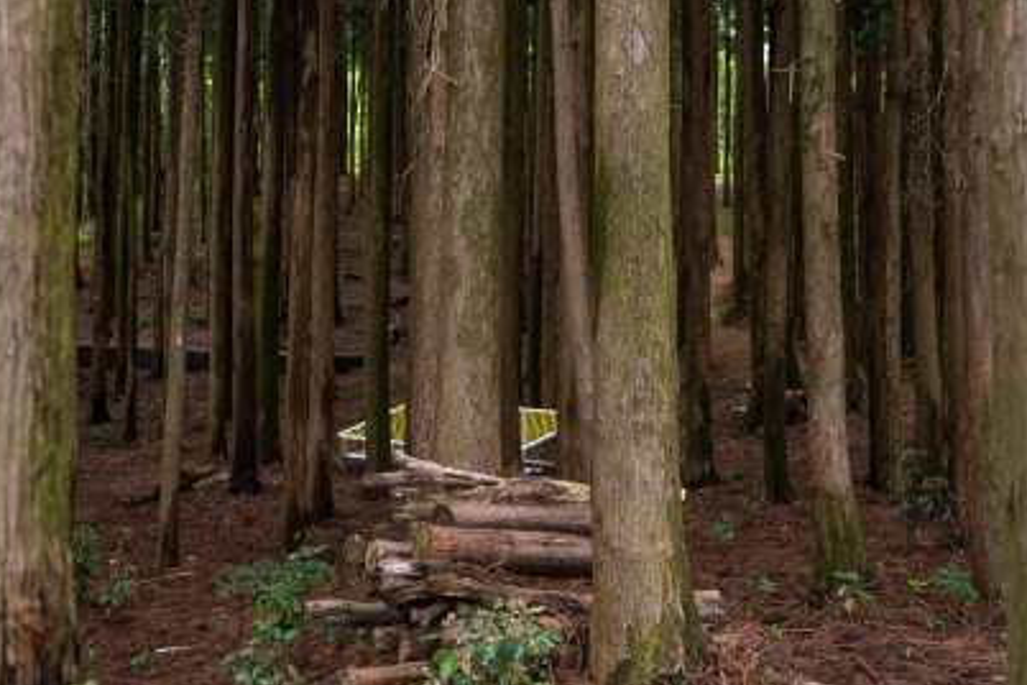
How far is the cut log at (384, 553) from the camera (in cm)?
648.8
